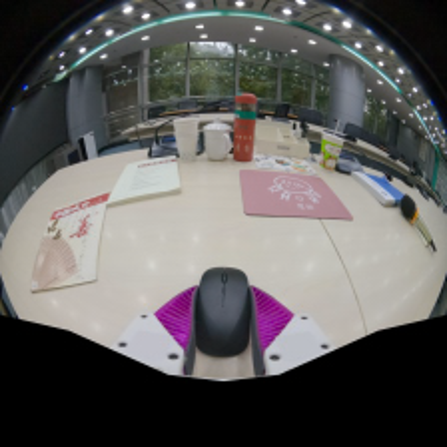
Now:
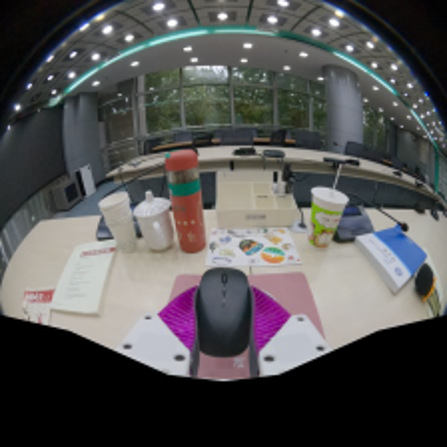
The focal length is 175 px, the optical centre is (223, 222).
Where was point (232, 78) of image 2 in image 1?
[238, 55]
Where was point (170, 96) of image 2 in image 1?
[172, 69]
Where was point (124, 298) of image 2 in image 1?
[201, 181]
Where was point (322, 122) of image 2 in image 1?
[323, 104]
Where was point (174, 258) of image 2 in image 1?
[232, 163]
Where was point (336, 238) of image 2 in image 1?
[337, 169]
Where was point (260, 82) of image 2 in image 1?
[265, 60]
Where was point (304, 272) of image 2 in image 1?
[321, 177]
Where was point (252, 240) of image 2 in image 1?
[283, 160]
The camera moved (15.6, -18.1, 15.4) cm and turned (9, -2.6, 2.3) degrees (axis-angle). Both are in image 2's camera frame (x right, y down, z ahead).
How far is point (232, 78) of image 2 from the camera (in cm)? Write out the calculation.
Same point in image 1: (238, 55)
Lens distortion: too large to triangulate
Depth ~ 369.5 cm
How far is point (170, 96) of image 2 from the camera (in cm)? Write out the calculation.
Same point in image 1: (172, 69)
Lens distortion: too large to triangulate
Depth ~ 383.5 cm
